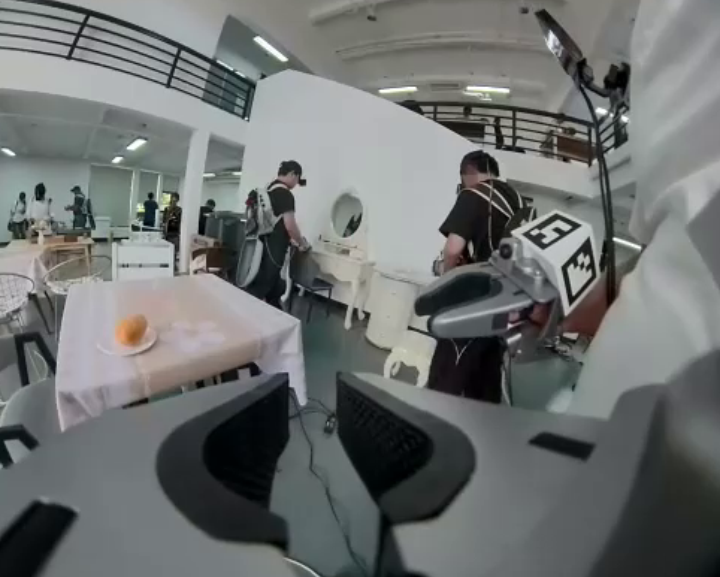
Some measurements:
[request] Estimate the distance from the camera to the food @ <132, 328>.
[reply] Maybe 0.36 meters.
[request] Which one is more in the foreground, point <314, 148> or point <450, 132>?
[reply] The nearer one is point <450, 132>.
[request] Need the camera-distance difference: point <141, 88> minus point <157, 384>.
[reply] 1.06 meters more distance.
[request] Could you figure out which of point <126, 362> and point <311, 195> is farther away?
[reply] Farther: point <311, 195>
[request] what depth is point <357, 199> at
[reply] It's roughly 2.73 meters from the lens.
